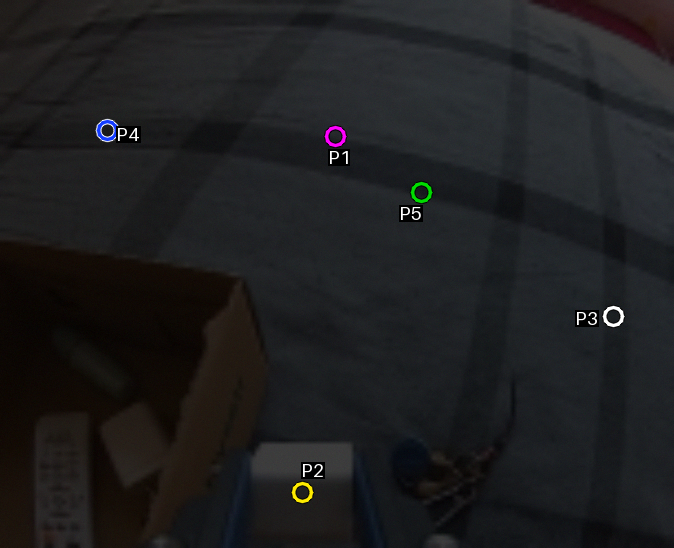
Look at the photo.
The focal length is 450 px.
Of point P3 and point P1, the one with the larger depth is point P1.
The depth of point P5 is 41.5 cm.
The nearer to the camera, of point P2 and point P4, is point P2.
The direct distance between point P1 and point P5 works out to 11.3 cm.
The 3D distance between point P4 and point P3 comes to 58.4 cm.
